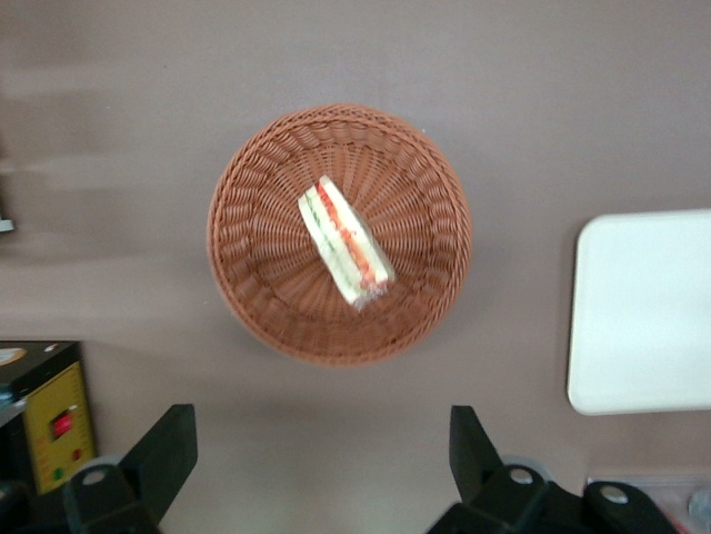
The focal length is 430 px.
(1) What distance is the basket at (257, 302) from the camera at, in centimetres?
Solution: 52.3 cm
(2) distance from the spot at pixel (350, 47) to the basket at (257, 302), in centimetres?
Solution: 31.4 cm
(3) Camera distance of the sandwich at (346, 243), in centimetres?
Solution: 43.9 cm
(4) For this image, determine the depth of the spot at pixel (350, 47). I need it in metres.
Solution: 0.484 m
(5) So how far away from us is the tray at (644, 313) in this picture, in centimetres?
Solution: 55.7 cm
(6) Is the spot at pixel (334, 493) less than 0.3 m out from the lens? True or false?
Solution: False
